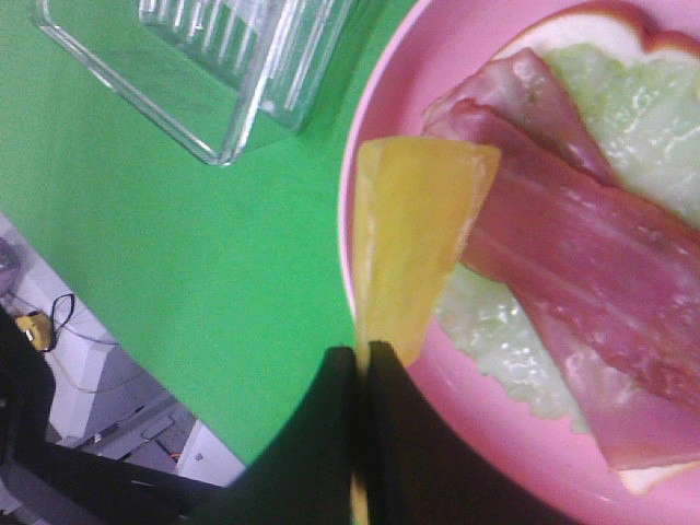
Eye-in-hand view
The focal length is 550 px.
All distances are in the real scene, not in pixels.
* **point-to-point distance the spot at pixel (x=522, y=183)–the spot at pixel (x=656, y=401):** 7.2 centimeters
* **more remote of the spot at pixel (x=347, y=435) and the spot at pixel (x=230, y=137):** The spot at pixel (x=230, y=137)
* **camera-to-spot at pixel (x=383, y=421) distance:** 8.6 centimeters
